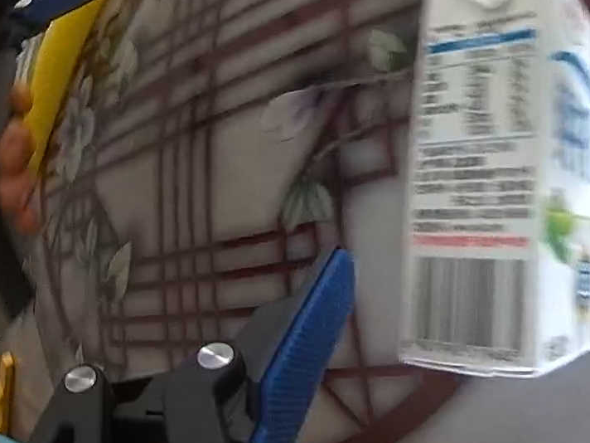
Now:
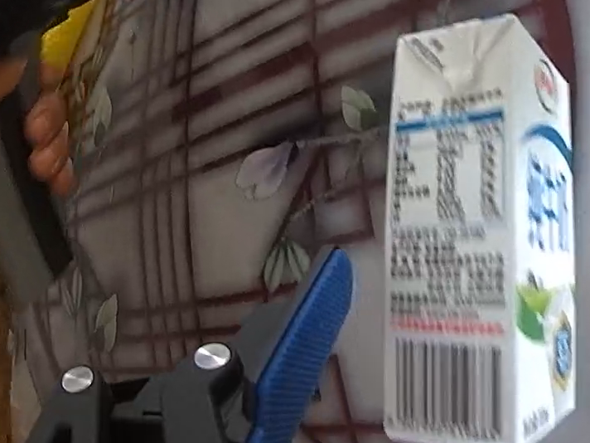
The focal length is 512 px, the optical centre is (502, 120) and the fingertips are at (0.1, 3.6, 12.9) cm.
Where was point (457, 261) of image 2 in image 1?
[485, 174]
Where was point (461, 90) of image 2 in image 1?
[494, 12]
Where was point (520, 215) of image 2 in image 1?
[548, 130]
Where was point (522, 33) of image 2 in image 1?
out of view
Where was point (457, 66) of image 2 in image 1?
out of view
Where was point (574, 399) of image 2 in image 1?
out of view
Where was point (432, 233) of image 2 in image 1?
[461, 147]
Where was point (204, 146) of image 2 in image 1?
[229, 91]
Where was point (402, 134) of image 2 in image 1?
[433, 55]
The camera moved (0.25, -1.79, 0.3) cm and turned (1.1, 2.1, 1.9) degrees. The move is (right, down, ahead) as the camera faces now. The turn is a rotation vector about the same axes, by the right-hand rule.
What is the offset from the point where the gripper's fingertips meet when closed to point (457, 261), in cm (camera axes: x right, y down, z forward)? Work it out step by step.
In image 1: (485, 174)
Lens distortion: small
Without the rotation = (485, 174) rotated by (-1.1, -2.1, -1.9) degrees = (468, 185)
Parallax in y = 185 − 261 = -76 px
Pixels from centre = 185 − 120 = 65 px
Depth = (focal length × move down − pixels from centre × move ahead) / parallax = (512 × (-1.79) − 65 × 0.3) / (-76) = (-916.48 − 19.5) / (-76) = -935.98 / (-76) = 12.3 cm
Right of the camera = (x − centre x) × depth / focal length = (457 − 502) × 12.3 / 512 = -1.1 cm
Down from the camera = (y − centre y) × depth / focal length = (261 − 120) × 12.3 / 512 = 3.4 cm
Offset = (right, down, depth) − fingertips = (-1.1, 3.4, 12.3) − (0.1, 3.6, 12.9) = (-1.2, -0.2, -0.6) cm
If I closed now, would that point be between the fingertips? yes
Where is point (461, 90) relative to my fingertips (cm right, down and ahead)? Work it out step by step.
In image 1: (494, 12)
Lens distortion: small
Without the rotation = (494, 12) rotated by (-1.1, -2.1, -1.9) degrees = (472, 23)
Parallax in y = 23 − 90 = -67 px
Pixels from centre = 23 − 120 = -97 px
Depth = (focal length × move down − pixels from centre × move ahead) / parallax = (512 × (-1.79) − (-97) × 0.3) / (-67) = (-916.48 − (-29.1)) / (-67) = -887.38 / (-67) = 13.2 cm
Right of the camera = (x − centre x) × depth / focal length = (461 − 502) × 13.2 / 512 = -1.1 cm
Down from the camera = (y − centre y) × depth / focal length = (90 − 120) × 13.2 / 512 = -0.8 cm
Offset = (right, down, depth) − fingertips = (-1.1, -0.8, 13.2) − (0.1, 3.6, 12.9) = (-1.2, -4.4, 0.3) cm
If I closed now, would that point be between the fingertips? no
